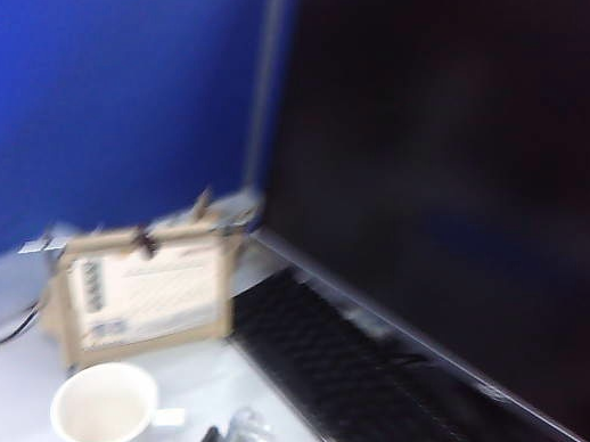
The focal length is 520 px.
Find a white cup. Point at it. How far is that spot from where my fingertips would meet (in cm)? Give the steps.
Where the fingertips would meet: pixel (224, 433), depth: about 9.6 cm
White cup: pixel (107, 425), depth: about 47.4 cm
Ahead = object depth - fingertip depth = 47.4 - 9.6 = 37.8 cm
Right of the fingertips: about -14.2 cm
Down from the fingertips: about 13.9 cm
Distance = sqrt(ahead^2 + right^2 + down^2) = sqrt(37.8^2 + (-14.2)^2 + 13.9^2) = 42.7 cm
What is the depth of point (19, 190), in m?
0.66
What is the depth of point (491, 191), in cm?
42.8
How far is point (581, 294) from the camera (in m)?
0.41
